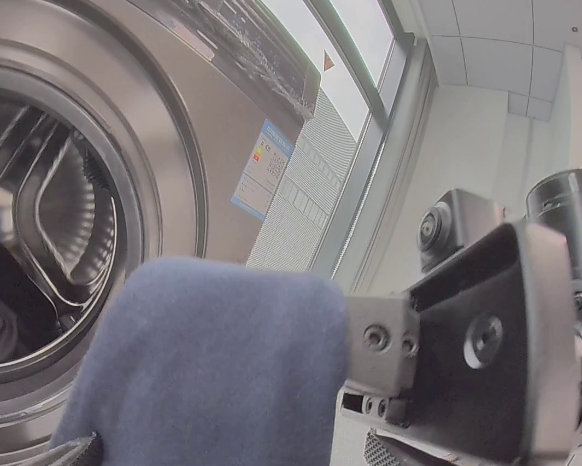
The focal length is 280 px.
Operator: Which is further off, point x=324, y=173 or point x=34, y=360?
Options: point x=324, y=173 | point x=34, y=360
Robot: point x=324, y=173
Operator: What's the distance to point x=390, y=316 from the camera position?
Options: 7.5 centimeters | 4.9 centimeters
Robot: 7.5 centimeters
Operator: What's the as-the-crow-flies distance from point x=324, y=173 to point x=235, y=165?
Options: 371.9 centimeters | 170.6 centimeters
Robot: 170.6 centimeters
Operator: what is distance of point x=86, y=226 to the camera
Options: 11.4 centimeters | 44.8 centimeters | 88.9 centimeters | 22.6 centimeters
Robot: 44.8 centimeters
Operator: Give an estimate of the distance between point x=34, y=360 and point x=209, y=188.
Options: 16.0 centimeters | 51.7 centimeters | 28.8 centimeters | 8.9 centimeters
Robot: 28.8 centimeters
Operator: What depth would a depth sensor at the camera report for point x=209, y=188?
Options: 17.0 centimeters | 29.8 centimeters | 9.6 centimeters | 52.4 centimeters
Robot: 29.8 centimeters
